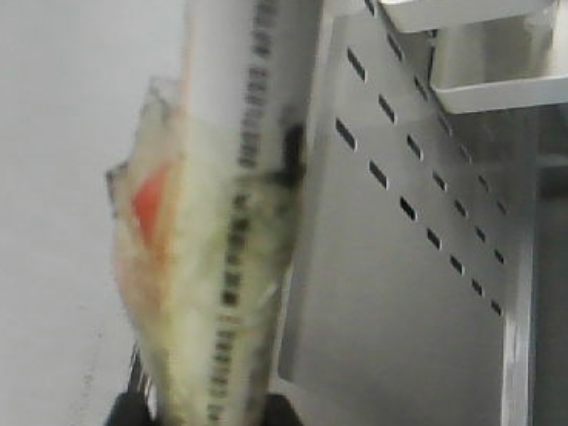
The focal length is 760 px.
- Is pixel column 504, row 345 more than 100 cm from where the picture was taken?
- Nope
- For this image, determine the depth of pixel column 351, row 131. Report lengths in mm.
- 365 mm
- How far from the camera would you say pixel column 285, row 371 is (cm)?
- 28 cm
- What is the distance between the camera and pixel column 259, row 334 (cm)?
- 9 cm
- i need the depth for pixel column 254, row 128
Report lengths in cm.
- 8 cm
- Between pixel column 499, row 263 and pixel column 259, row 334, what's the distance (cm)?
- 51 cm
